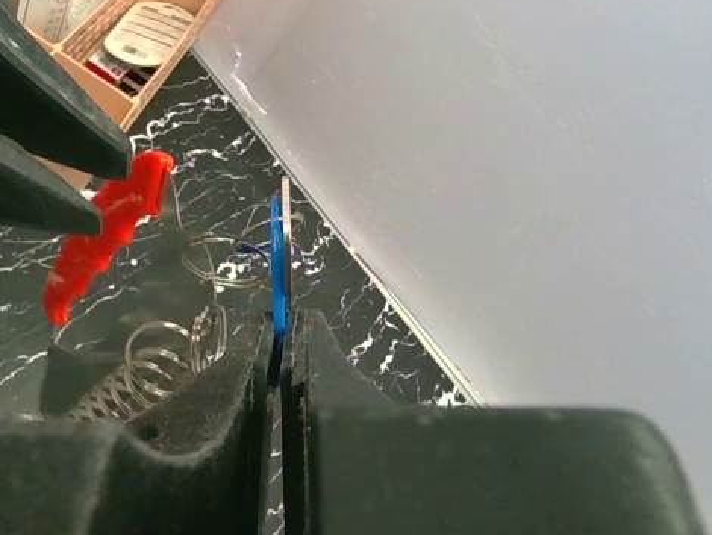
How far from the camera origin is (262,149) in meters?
0.74

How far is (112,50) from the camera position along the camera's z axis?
0.61m

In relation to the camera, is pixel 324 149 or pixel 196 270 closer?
pixel 196 270

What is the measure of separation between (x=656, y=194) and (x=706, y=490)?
35.2 centimetres

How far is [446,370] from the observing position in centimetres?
76.9

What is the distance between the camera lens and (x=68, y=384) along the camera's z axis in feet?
1.56

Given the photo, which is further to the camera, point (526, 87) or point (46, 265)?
point (526, 87)

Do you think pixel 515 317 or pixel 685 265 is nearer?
pixel 685 265

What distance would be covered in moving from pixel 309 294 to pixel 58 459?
65.2cm

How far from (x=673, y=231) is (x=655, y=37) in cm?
18.6

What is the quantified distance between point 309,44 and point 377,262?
28.1cm

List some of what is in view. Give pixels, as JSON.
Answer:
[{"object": "key", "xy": [281, 262]}]

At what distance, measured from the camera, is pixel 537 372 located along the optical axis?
0.75 m

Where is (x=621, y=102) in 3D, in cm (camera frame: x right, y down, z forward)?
(25.1, -15.7, 57.4)

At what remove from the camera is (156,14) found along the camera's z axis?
2.271 ft

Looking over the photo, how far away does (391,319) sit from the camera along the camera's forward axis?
2.458ft

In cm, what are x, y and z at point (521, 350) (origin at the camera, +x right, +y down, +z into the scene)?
(20.1, 10.1, 74.3)

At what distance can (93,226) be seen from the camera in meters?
0.14
